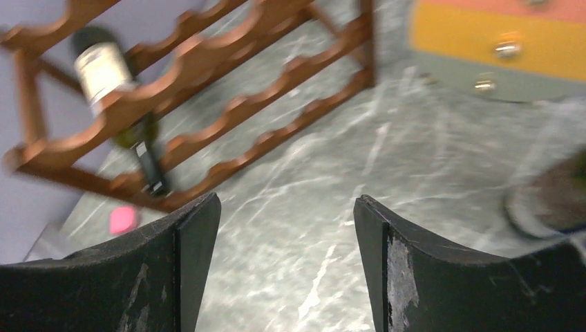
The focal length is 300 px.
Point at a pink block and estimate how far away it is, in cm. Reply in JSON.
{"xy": [125, 214], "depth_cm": 54.4}
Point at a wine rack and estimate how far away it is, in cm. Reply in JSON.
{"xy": [43, 157], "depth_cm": 30.5}
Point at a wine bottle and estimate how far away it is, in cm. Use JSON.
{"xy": [106, 75], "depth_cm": 41.8}
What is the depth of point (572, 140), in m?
0.420
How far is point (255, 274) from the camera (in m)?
0.467
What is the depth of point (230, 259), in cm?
48.5
